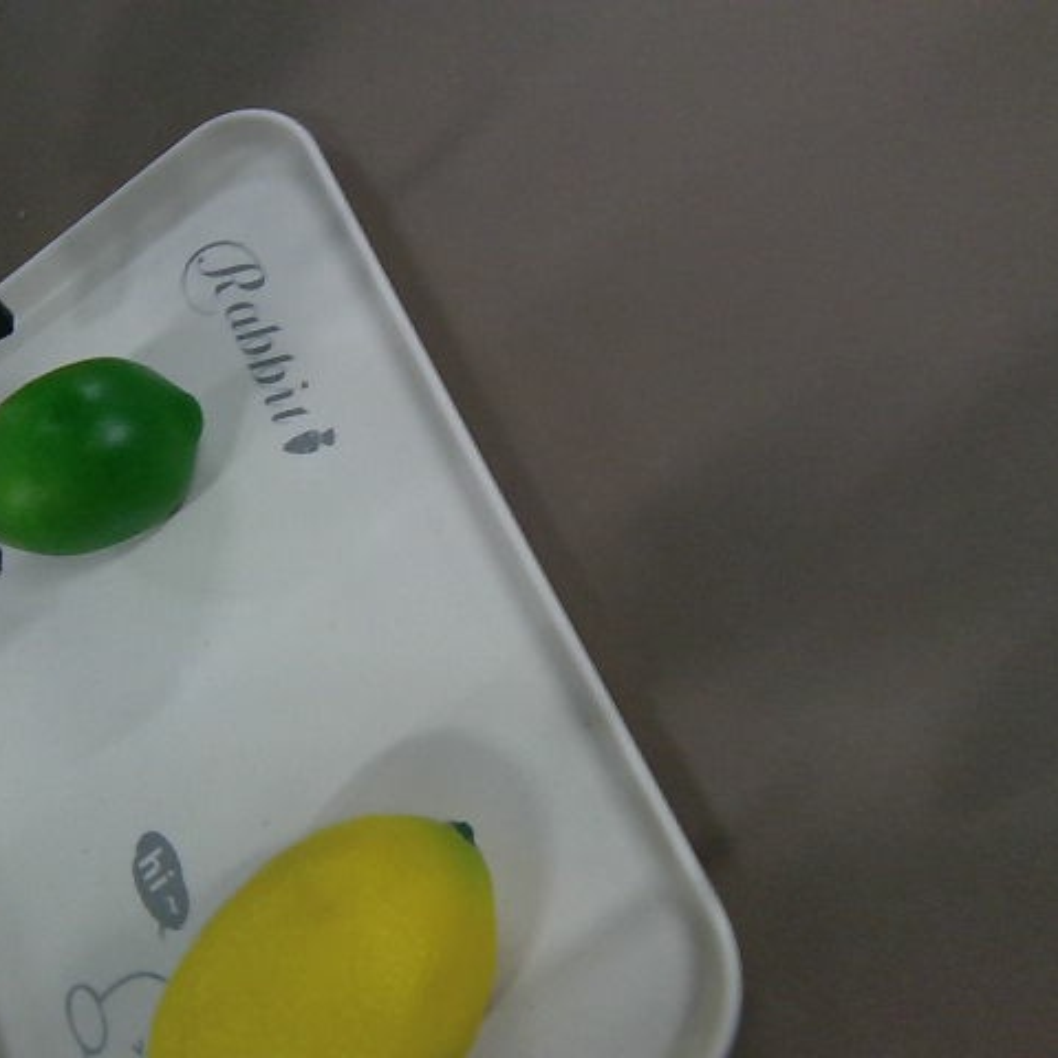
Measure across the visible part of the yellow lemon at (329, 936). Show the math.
Actual size ≈ 6.9 cm
Edge pixels: (201, 936), (497, 936)
Size in the image = 497 - 201 = 296 px
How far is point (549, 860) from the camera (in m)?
0.252
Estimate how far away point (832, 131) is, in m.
0.265
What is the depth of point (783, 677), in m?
0.242
